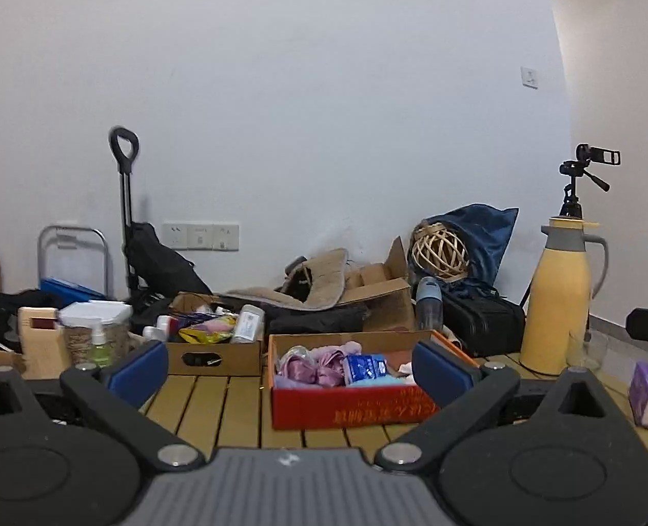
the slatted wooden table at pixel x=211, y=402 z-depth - 22.0 inches
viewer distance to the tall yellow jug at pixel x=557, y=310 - 24.8 inches
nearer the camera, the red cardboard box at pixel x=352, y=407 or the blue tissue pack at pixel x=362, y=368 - the red cardboard box
